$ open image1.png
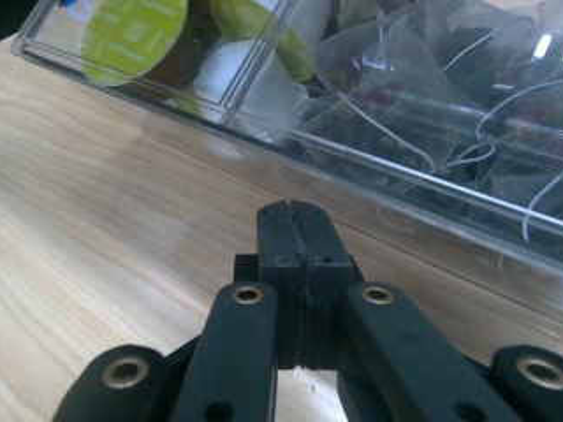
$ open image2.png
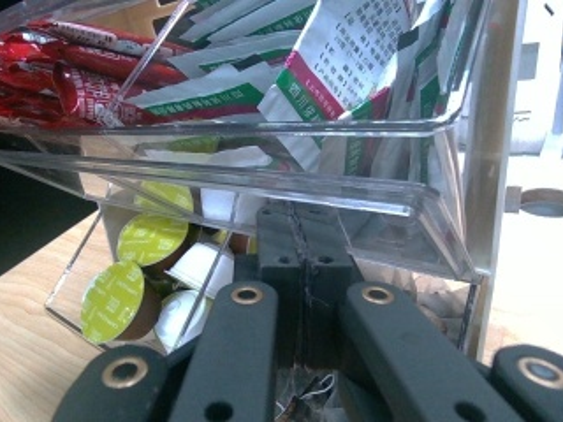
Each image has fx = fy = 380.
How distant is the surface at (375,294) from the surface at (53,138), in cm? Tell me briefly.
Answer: Roughly 17.0 centimeters.
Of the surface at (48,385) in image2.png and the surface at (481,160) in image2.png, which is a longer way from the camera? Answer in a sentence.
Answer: The surface at (48,385) in image2.png is the more distant one.
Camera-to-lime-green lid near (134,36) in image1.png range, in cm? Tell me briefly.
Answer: Roughly 14.6 centimeters from the viewpoint.
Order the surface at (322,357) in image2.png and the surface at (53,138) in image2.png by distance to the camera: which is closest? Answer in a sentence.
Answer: The surface at (322,357) in image2.png sits closer.
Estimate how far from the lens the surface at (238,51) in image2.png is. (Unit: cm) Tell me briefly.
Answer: Somewhere near 16.2 centimeters.
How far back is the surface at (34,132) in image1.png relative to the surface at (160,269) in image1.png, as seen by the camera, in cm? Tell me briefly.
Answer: By about 8.5 centimeters.
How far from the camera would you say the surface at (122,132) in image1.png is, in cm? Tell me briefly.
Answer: Estimated at 25.9 centimeters.
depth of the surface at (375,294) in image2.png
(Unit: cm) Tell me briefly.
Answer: 7.5 centimeters from the camera.
